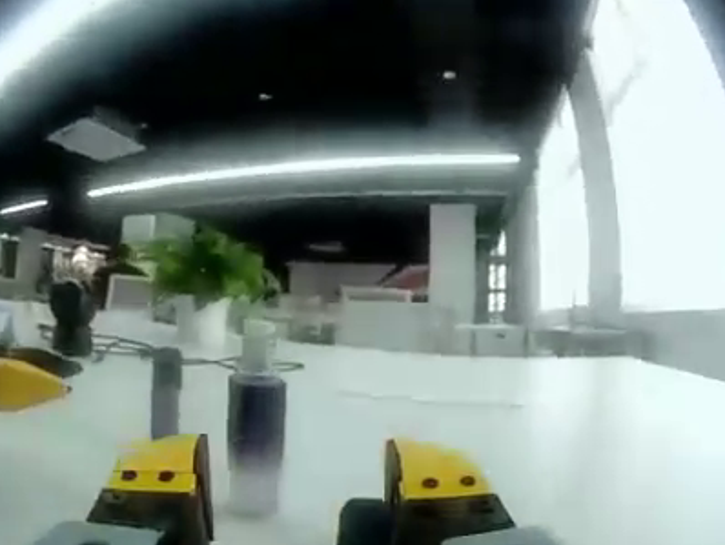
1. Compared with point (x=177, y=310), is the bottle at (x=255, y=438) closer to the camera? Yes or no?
Yes.
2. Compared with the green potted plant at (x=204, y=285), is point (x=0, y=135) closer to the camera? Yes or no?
No.
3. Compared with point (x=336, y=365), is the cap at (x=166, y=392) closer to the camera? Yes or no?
Yes.
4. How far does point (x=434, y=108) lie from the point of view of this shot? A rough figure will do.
320 cm from the camera.
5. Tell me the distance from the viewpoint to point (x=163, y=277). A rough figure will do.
86 cm from the camera.
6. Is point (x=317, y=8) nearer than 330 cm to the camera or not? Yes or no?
Yes.
